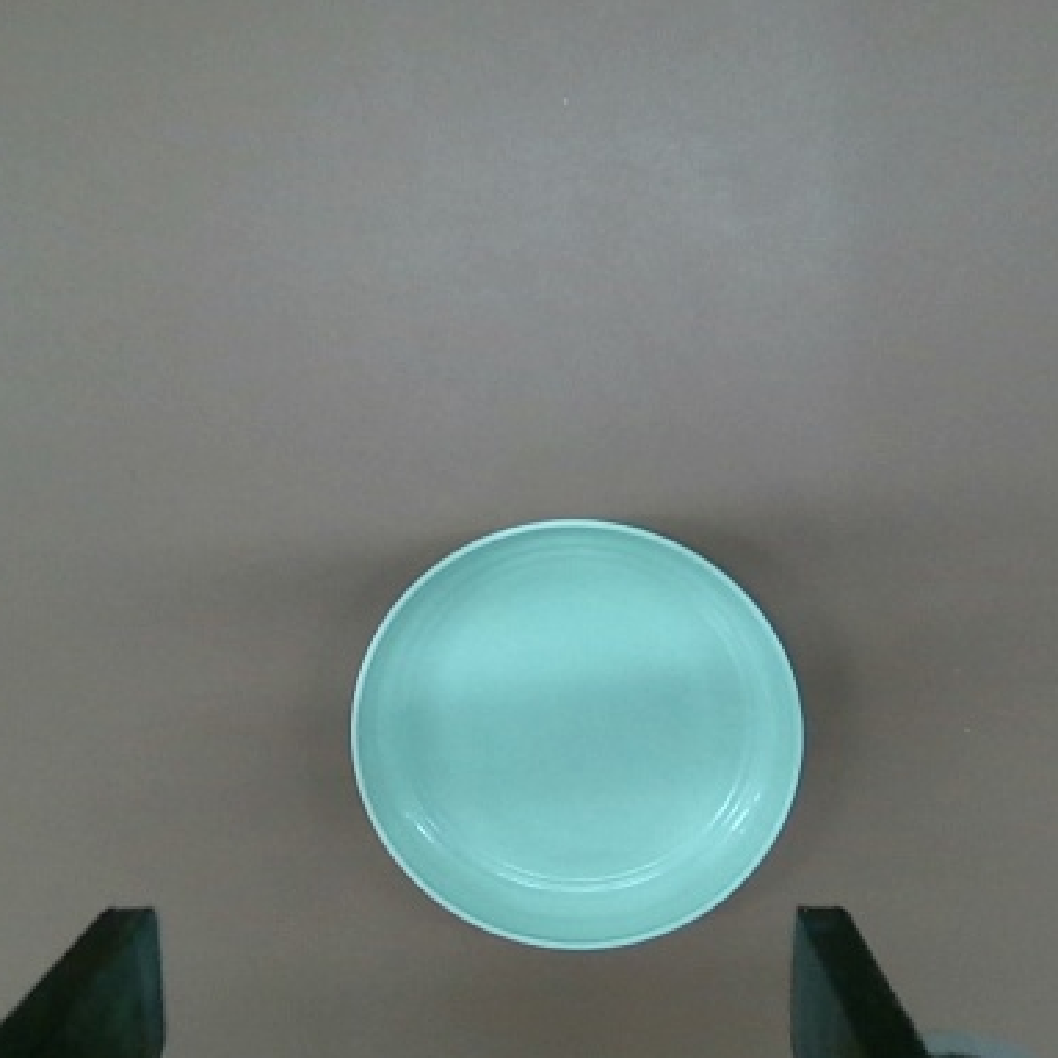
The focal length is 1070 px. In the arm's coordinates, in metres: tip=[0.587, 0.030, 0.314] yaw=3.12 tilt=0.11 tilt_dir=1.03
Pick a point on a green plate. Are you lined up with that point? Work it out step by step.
Green plate: pixel (578, 708)
Going straight down, the gripper lands at: (562, 540)
Gap right in the image ≈ 0.005 m
Gap up in the image ≈ -0.081 m
Image right, in the arm's axes = (cos(yaw), sin(yaw)) = (cos(3.12), sin(3.12)) = (-1.000, 0.022)
Image up, in the arm's axes = (-sin(yaw), cos(yaw)) = (-0.022, -1.000)
Move = gap right × image right + gap up × image up = 0.005 × (-1.000, 0.022) + (-0.081) × (-0.022, -1.000) = (-0.003, 0.081) m
Target = tip + move = (0.587, 0.030) + (-0.003, 0.081) = (0.584, 0.111) m
Distance to move = √((-0.003)² + 0.081²) = 0.081 m
Lined up (within 0.02 m)? 0.081 ≥ 0.02, so no
